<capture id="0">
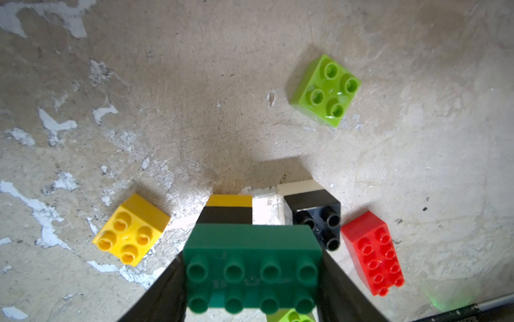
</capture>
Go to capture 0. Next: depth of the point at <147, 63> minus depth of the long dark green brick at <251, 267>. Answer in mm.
35

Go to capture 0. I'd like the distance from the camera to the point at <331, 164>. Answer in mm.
149

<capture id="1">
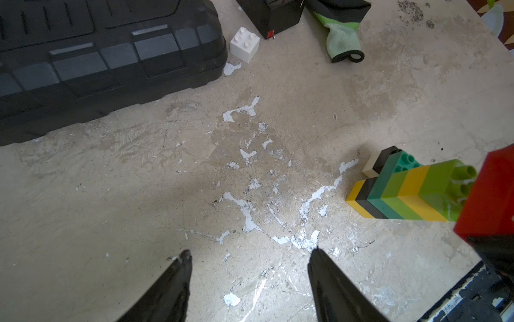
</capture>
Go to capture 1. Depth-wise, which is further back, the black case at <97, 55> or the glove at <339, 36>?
glove

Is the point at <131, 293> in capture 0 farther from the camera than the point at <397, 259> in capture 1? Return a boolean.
False

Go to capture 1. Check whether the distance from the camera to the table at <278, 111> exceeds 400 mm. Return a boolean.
False

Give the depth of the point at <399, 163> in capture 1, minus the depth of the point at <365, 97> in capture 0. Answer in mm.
56

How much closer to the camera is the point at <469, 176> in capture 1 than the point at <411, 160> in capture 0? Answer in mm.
27

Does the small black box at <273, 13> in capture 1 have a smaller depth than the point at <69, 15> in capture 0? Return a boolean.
False

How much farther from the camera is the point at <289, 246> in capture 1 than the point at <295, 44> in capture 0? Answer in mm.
89

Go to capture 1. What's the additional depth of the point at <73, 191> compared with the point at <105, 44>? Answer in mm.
38

